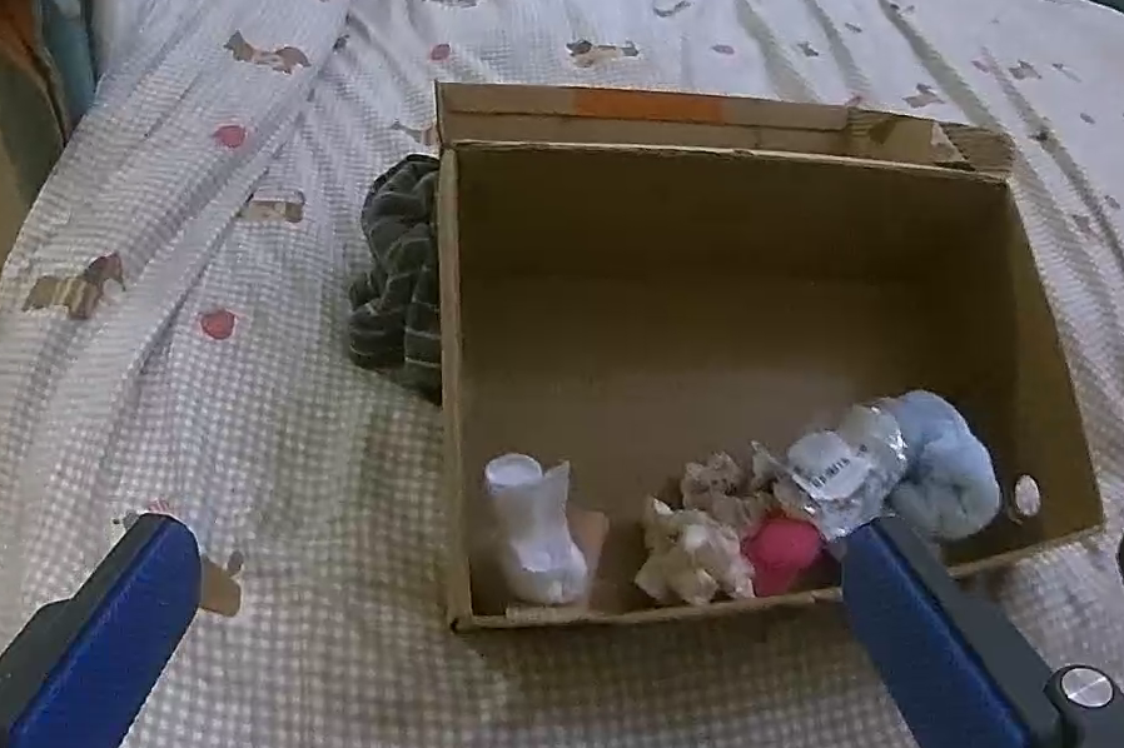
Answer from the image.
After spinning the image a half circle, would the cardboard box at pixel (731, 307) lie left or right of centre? left
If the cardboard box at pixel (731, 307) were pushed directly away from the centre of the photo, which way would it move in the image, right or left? right
